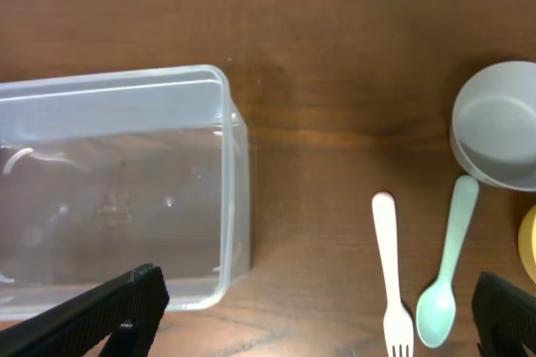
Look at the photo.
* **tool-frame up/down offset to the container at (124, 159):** Down by 58 mm.
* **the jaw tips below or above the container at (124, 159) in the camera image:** Below.
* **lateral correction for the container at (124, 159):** Left.
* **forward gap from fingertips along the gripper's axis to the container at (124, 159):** 257 mm.
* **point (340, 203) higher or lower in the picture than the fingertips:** Higher.
